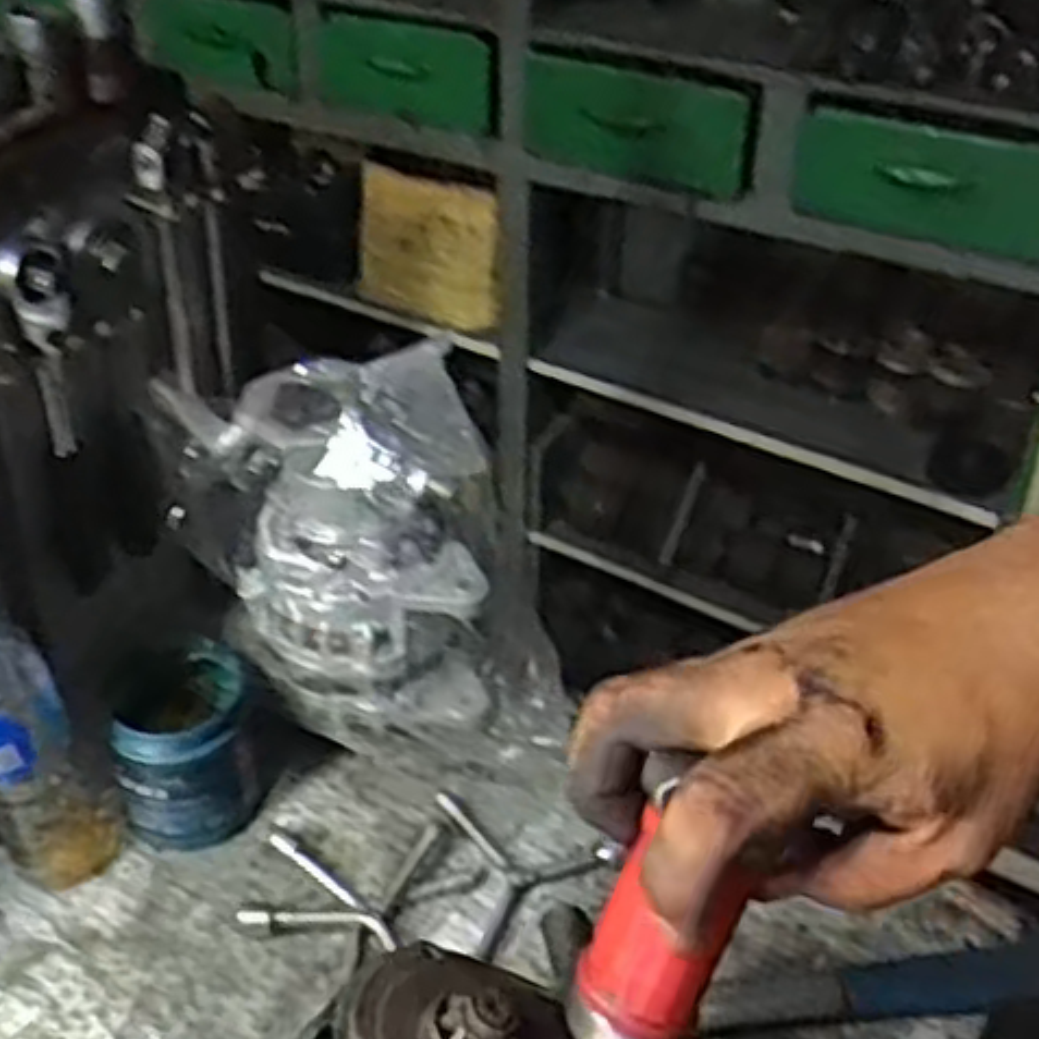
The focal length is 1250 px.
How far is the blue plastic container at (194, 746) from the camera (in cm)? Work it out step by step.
Endpoints: (196, 637), (195, 851)
Physical span ≈ 13.5 cm
Apparent span = sqrt((196 - 195)^2 + (851 - 637)^2) = 214 px
Depth = focal length * physical span / apparent span = 1250 * 13.5 / 214 = 78.9 cm
